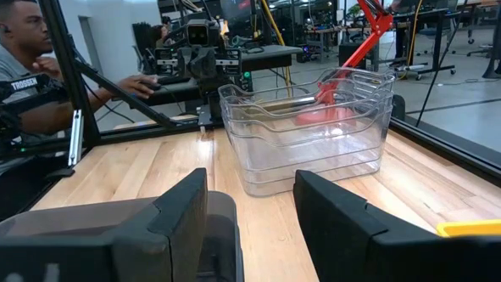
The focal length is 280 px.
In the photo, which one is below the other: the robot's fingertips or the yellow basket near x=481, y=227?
the yellow basket near x=481, y=227
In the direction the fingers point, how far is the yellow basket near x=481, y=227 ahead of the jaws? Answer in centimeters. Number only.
8.5
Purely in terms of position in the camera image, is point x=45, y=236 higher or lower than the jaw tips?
lower
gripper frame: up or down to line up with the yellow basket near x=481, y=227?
down
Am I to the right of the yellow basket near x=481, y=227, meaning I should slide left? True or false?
false
